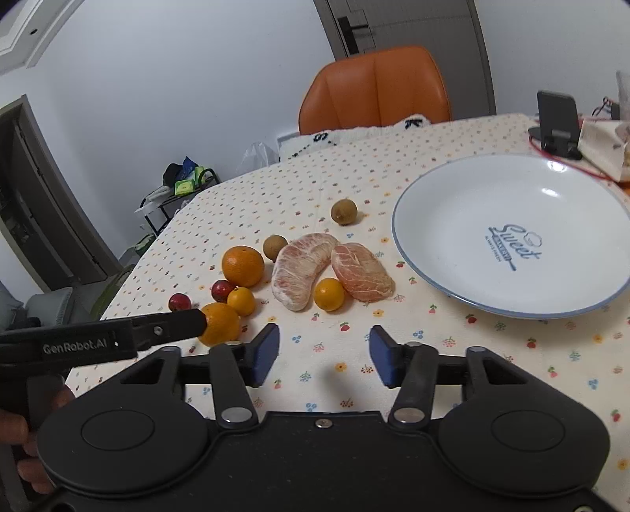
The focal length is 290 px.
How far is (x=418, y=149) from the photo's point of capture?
16.22 inches

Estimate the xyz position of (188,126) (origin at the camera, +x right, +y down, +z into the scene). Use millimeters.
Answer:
(-908, -901, 1684)

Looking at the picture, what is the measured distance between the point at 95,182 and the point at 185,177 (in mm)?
1131

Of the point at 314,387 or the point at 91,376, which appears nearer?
the point at 314,387

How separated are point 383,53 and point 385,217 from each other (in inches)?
27.76

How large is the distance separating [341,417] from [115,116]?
8.126 feet

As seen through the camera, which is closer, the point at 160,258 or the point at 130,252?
the point at 160,258

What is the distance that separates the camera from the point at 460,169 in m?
0.262

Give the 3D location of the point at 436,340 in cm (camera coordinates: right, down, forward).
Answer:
(7.3, 5.2, 17.6)

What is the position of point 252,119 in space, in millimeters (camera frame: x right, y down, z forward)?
(-443, -878, 1653)

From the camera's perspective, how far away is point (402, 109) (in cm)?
71.6

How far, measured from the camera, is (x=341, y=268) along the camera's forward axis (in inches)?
8.96

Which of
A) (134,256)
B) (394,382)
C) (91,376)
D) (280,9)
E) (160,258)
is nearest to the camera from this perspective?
(394,382)

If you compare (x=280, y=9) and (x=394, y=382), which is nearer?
(x=394, y=382)

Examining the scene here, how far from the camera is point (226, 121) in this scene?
166.2cm

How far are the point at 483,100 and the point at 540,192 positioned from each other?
65.37 inches

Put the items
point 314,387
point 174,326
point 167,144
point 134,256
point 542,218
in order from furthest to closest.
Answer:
point 134,256, point 167,144, point 542,218, point 314,387, point 174,326

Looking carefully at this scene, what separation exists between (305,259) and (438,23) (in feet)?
5.620

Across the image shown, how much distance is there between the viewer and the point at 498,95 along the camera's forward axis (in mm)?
1288

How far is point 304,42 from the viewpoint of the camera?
1.323 metres

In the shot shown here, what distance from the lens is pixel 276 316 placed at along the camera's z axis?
0.795 ft

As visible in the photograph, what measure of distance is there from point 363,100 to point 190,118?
1402 mm

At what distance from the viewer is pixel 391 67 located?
0.683m
